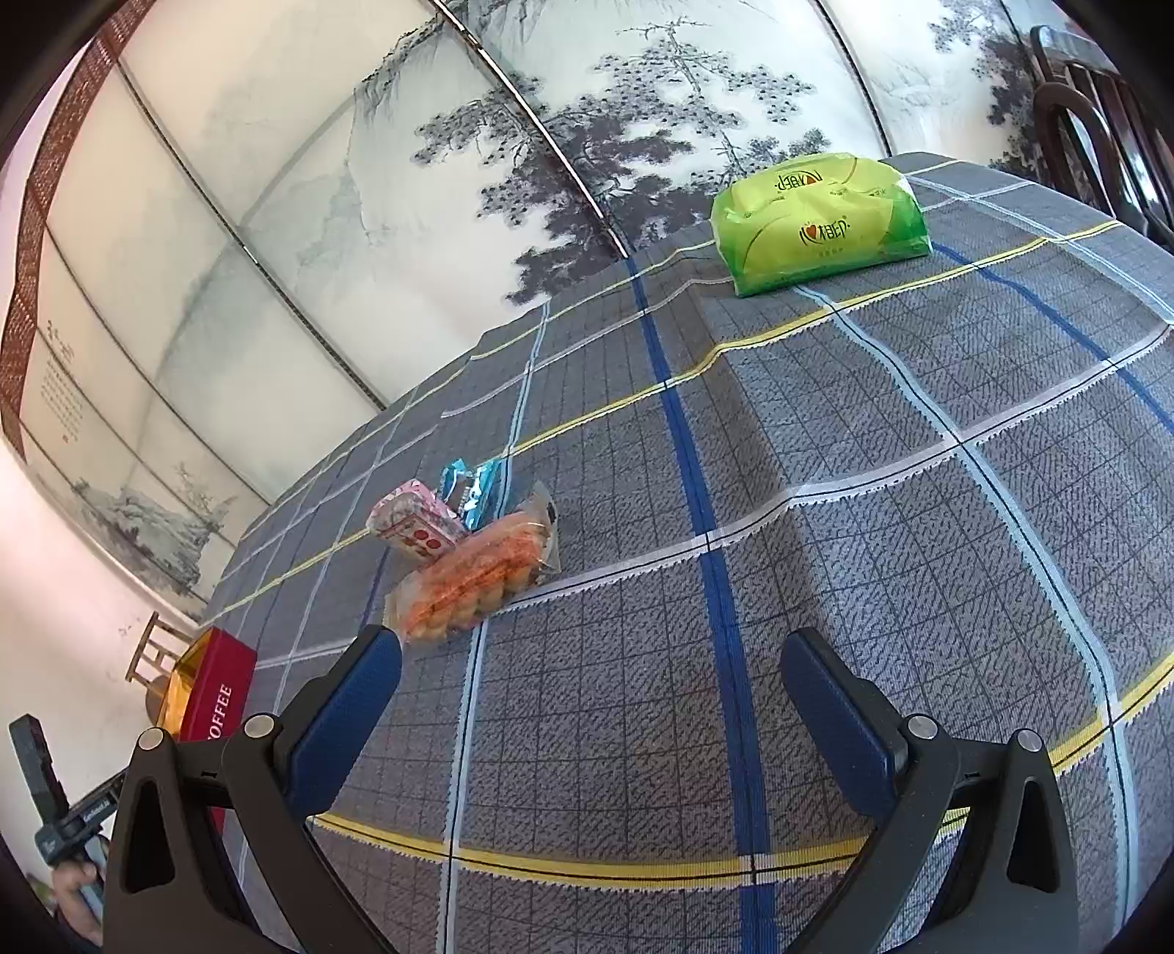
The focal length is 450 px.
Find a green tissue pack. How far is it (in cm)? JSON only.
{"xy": [808, 216], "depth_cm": 20.4}
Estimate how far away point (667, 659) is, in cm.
13.7
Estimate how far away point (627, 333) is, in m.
0.31
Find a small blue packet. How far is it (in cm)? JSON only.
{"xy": [470, 492], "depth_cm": 24.2}
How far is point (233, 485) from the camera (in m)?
0.92
